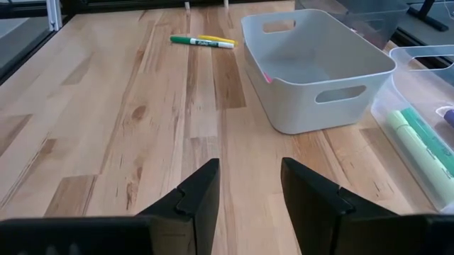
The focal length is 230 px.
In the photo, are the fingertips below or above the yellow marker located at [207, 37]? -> Below
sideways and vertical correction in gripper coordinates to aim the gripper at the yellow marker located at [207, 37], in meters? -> Left 0.061 meters / up 0.064 meters
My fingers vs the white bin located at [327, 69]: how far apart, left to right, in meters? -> Right 0.144 meters
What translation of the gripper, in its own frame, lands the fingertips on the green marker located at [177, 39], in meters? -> Left 0.124 meters / up 0.062 meters / forward 0.416 meters
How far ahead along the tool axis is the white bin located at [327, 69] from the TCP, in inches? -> Approx. 11.2 inches
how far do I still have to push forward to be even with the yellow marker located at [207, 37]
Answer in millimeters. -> Approx. 407 millimeters
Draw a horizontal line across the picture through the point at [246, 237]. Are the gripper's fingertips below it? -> No
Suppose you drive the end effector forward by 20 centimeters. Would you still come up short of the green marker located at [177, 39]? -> Yes
